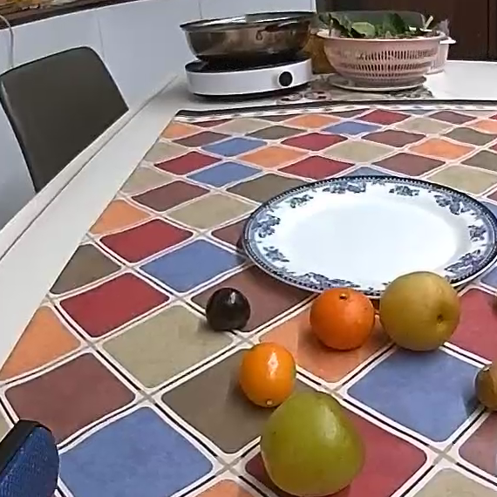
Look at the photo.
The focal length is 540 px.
Check whether the width of the yellow pear at (420,311) is under 0.065 metres. Answer yes or no. yes
The yellow pear at (420,311) or the green apple at (311,445), which one's closer? the green apple
Say the depth of the white cooker at (250,65). 0.935 metres
depth of the empty blue-rimmed plate at (451,202) 0.481 metres
